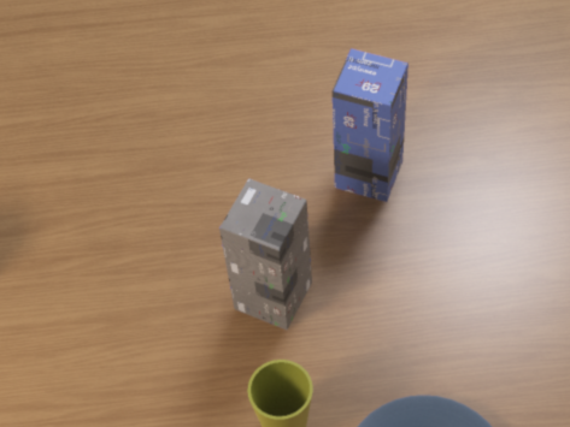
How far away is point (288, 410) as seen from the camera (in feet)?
4.361

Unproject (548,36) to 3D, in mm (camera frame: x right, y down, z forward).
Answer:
(365, -245, 1615)

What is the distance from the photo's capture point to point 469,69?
1590 mm

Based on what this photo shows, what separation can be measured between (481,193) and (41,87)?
24.05 inches

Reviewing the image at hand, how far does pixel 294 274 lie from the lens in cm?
133.1

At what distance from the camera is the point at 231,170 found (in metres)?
1.519

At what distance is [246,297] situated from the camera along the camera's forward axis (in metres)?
1.366

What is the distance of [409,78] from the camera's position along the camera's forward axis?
62.46 inches

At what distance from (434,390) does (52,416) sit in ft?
1.430

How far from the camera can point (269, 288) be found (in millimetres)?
1318

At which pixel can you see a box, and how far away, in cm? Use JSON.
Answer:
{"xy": [369, 124], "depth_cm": 135.8}

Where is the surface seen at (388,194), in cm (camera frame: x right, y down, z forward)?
(13.0, -2.4, 147.3)

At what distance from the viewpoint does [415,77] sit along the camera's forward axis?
5.207ft
